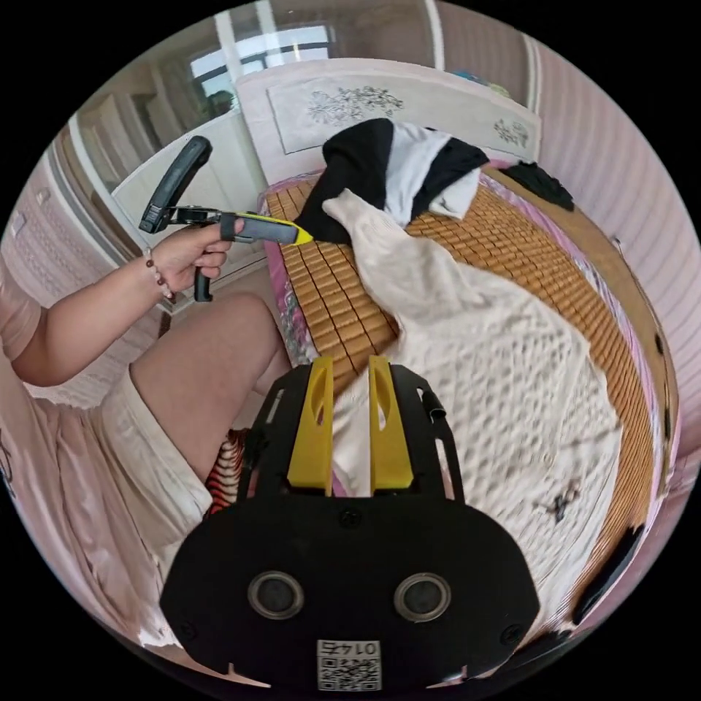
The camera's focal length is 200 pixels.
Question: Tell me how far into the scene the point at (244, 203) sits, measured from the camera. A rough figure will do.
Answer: around 76 centimeters

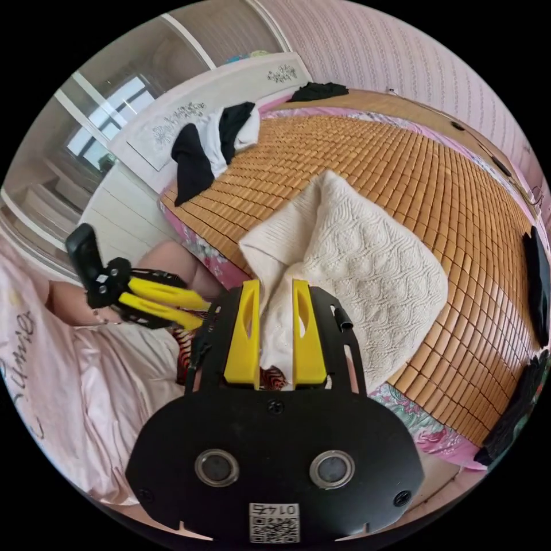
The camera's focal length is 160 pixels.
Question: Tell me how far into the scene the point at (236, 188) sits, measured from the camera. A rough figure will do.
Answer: around 44 centimeters

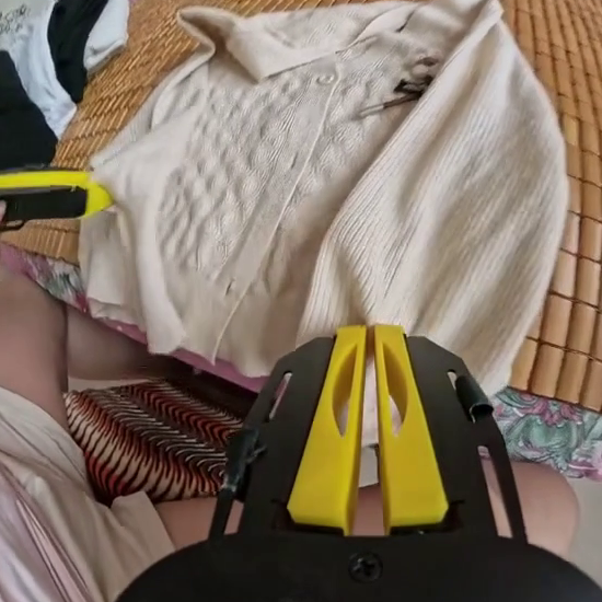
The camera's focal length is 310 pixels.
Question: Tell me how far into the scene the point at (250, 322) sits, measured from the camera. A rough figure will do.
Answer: around 24 centimeters

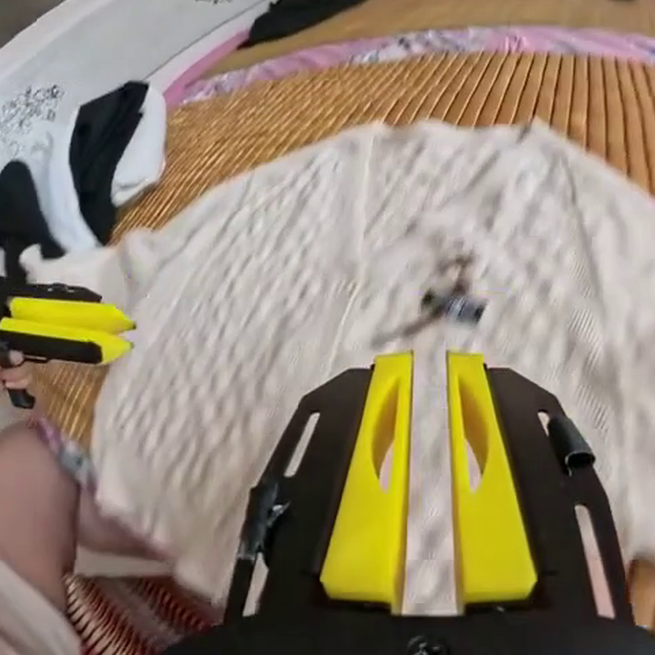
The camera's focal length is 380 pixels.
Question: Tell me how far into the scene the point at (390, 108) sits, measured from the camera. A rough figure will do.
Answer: around 53 centimeters

